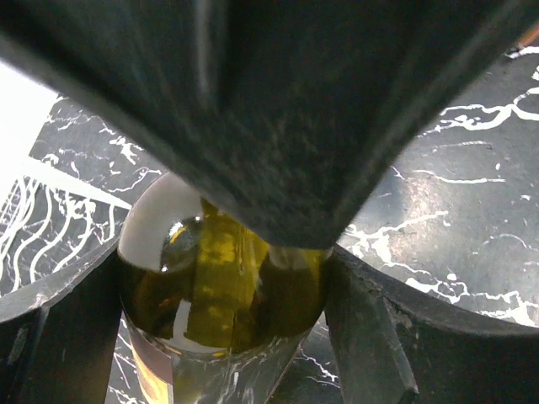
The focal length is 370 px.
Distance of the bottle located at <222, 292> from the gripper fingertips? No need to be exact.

Around 5 centimeters

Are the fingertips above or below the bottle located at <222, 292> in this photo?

Above

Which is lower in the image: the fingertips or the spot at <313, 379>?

The spot at <313, 379>

